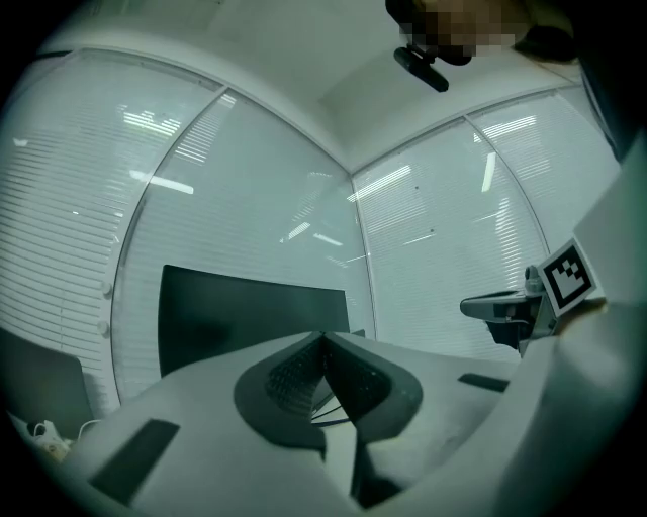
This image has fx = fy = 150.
sensor-to-point at (x=299, y=223) distance: 73.9 centimeters
sensor-to-point at (x=266, y=266) distance: 55.2 centimeters
sensor-to-point at (x=428, y=245) distance: 87.7 centimeters
sensor-to-point at (x=189, y=193) distance: 39.0 centimeters
sensor-to-point at (x=213, y=196) distance: 45.5 centimeters
